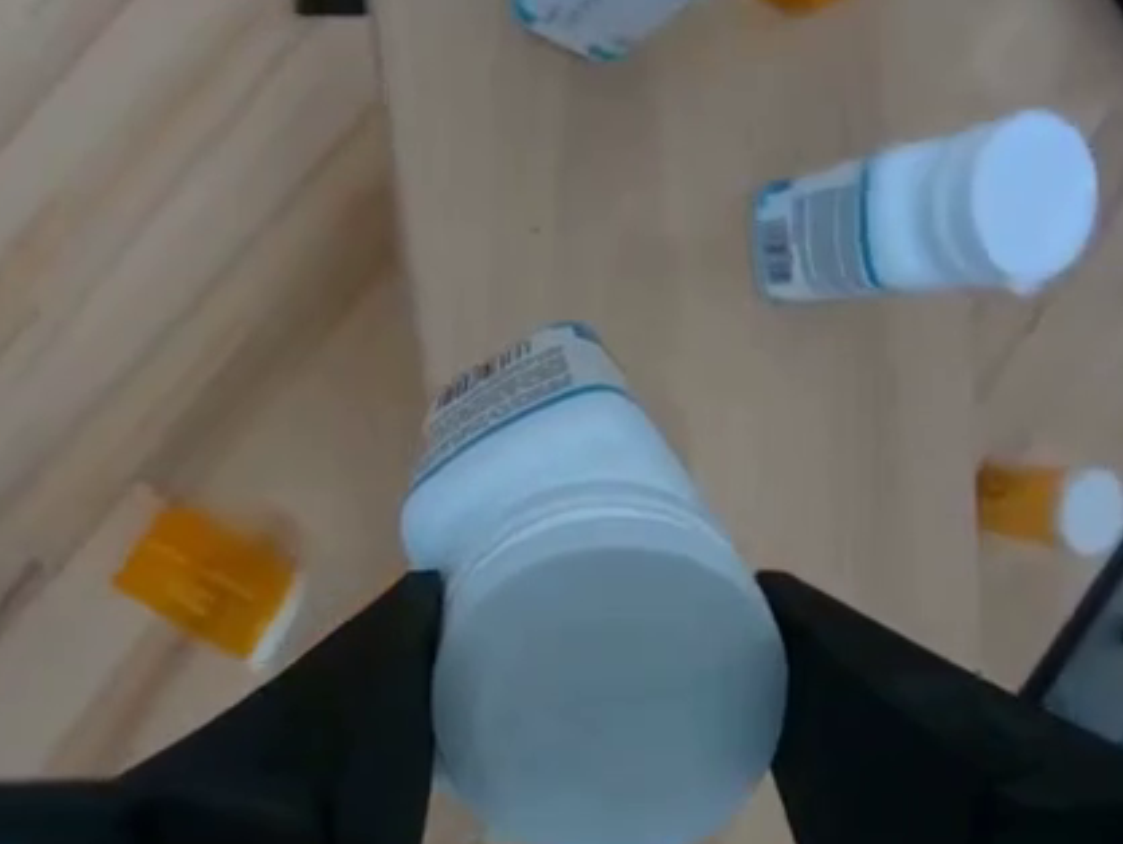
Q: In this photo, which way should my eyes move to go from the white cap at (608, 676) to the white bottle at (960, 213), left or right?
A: right
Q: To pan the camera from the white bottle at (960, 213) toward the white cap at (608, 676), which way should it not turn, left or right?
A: right
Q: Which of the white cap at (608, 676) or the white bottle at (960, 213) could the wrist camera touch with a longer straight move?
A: the white bottle
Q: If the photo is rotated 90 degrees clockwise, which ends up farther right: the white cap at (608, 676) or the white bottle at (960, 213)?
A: the white bottle
